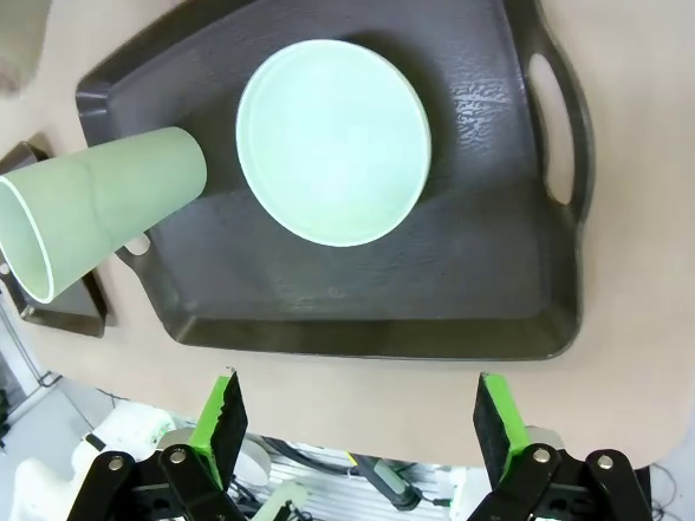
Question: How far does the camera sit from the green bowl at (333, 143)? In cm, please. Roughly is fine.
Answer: 26

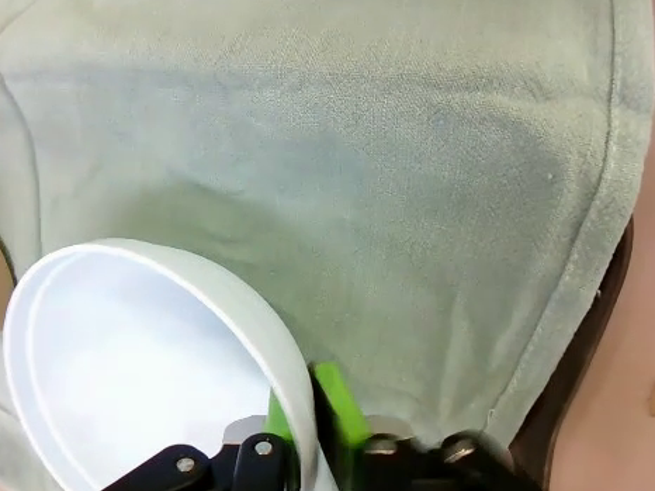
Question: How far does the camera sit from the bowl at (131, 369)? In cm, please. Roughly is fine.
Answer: 17

